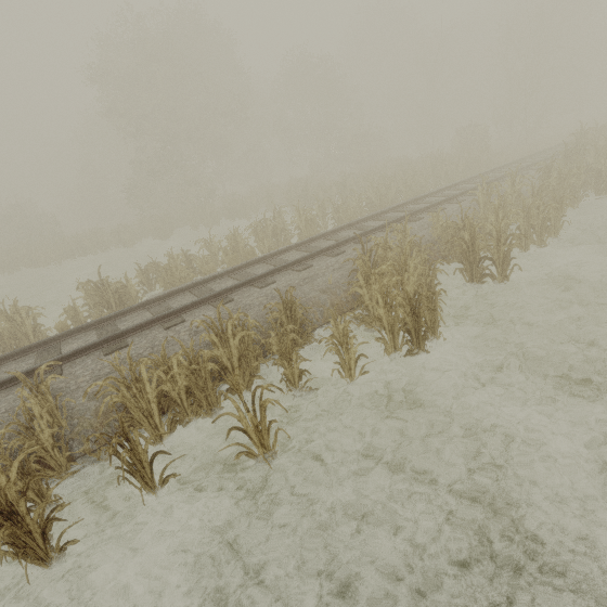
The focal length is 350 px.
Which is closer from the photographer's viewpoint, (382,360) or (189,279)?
(382,360)

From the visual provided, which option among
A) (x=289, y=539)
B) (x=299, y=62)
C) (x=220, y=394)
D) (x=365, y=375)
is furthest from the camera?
(x=299, y=62)

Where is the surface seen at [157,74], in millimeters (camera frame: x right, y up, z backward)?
(-10037, 15845, -23958)

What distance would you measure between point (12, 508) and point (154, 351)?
11.6 ft

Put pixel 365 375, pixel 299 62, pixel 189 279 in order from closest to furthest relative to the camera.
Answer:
pixel 365 375 < pixel 189 279 < pixel 299 62

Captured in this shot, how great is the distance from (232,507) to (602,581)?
12.8 feet

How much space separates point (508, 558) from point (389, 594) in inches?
47.6

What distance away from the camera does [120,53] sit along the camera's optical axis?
91.3 ft

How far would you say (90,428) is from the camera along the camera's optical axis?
5.74 metres

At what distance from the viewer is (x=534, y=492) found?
12.6 ft

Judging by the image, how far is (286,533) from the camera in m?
4.11

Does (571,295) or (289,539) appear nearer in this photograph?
(289,539)

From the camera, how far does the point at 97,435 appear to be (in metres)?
4.34

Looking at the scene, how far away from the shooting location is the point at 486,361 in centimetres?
603

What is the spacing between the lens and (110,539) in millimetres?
4619

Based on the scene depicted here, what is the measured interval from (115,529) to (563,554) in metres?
5.21

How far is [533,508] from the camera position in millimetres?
3704

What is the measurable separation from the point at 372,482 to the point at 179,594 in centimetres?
243

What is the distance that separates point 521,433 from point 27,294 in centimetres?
2401

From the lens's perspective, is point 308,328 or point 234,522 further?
point 308,328

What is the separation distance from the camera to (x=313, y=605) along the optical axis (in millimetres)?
3415

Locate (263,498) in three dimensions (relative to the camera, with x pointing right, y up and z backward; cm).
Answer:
(-51, -255, -462)
